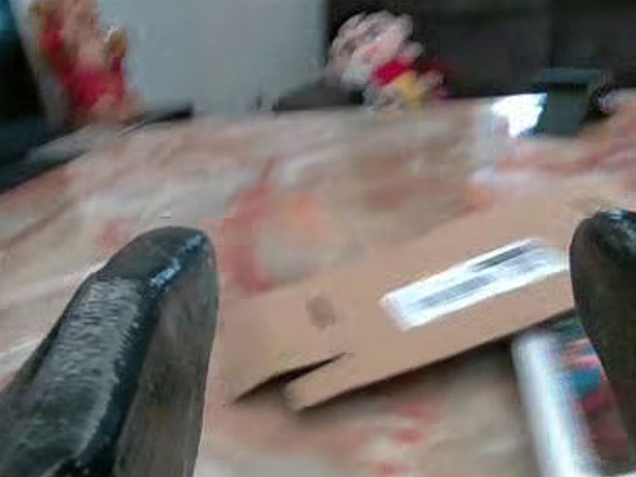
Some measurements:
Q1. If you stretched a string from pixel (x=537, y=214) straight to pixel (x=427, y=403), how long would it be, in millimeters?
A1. 171

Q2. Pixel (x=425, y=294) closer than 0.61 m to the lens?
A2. Yes.

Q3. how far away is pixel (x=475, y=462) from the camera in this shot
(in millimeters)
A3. 287

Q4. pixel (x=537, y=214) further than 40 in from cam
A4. No.

